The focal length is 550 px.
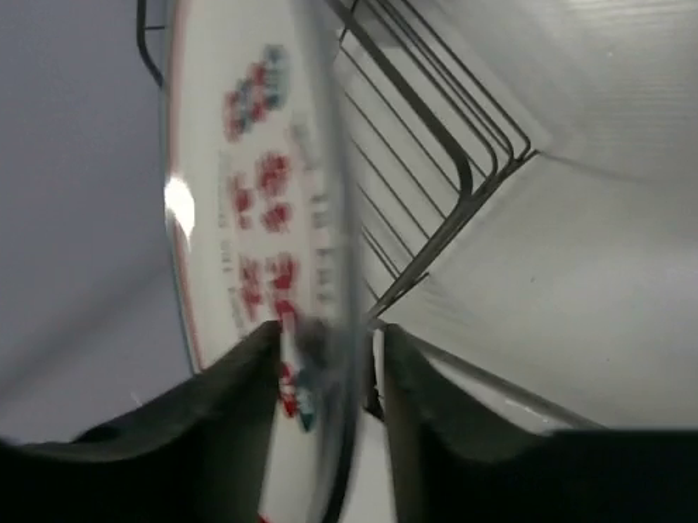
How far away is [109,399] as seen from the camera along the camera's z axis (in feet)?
2.882

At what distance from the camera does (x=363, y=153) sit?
0.528 metres

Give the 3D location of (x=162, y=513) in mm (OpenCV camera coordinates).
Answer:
(-23, 31, 68)

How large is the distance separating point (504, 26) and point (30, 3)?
0.612 meters

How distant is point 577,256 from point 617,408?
0.123 metres

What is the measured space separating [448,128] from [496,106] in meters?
0.051

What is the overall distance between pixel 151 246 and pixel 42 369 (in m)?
0.236

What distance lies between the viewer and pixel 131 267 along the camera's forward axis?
33.48 inches

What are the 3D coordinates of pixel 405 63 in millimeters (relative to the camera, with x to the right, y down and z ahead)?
(45, -161, 450)

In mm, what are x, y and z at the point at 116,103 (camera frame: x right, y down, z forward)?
(-330, -223, 775)

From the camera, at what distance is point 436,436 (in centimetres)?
7.3

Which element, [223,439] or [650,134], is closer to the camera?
[223,439]

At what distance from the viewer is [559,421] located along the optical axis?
0.461 m

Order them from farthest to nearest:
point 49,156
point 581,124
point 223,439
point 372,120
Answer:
point 49,156, point 372,120, point 581,124, point 223,439

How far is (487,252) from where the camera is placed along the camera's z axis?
0.459m

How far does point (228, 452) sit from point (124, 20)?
803 millimetres

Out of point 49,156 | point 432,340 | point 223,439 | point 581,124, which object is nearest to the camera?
point 223,439

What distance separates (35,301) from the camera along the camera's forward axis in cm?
77.5

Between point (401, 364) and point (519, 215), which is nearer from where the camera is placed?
point (401, 364)

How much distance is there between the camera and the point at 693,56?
11.54 inches

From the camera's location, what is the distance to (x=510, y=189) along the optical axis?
1.372 ft

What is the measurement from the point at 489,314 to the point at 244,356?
15.54 inches

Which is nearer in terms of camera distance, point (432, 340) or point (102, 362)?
point (432, 340)
